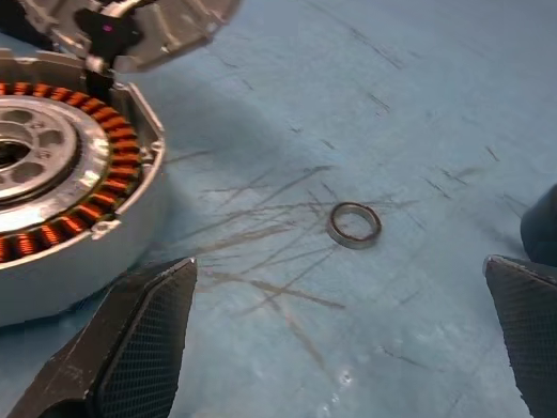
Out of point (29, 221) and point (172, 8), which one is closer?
point (29, 221)

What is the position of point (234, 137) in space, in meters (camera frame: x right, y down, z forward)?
(-0.019, -0.031, 0.185)

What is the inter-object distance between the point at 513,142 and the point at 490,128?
0.54 inches

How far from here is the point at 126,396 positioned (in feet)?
0.211

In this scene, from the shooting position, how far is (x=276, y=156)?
18.0cm

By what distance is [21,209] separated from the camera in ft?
0.376

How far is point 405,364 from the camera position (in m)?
0.128

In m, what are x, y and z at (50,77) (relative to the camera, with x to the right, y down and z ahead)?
(-0.082, -0.047, 0.154)

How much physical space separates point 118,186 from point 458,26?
0.274 meters

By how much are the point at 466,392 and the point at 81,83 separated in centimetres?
16.8

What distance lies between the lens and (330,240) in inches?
6.12

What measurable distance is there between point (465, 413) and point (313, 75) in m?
0.174

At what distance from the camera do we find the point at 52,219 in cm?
11.5

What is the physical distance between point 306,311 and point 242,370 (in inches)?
1.10

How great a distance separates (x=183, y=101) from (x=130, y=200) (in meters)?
0.094

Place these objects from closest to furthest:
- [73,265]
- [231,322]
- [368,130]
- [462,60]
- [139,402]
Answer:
[139,402] → [73,265] → [231,322] → [368,130] → [462,60]

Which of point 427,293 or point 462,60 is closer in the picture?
point 427,293

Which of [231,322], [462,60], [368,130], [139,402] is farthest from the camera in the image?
[462,60]

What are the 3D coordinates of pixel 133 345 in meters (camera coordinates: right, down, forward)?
(-0.023, 0.022, 0.067)

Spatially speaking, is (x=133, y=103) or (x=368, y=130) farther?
(x=368, y=130)

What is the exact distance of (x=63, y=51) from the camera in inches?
6.37

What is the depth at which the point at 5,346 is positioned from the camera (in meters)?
0.116

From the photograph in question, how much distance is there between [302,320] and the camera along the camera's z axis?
0.436 feet
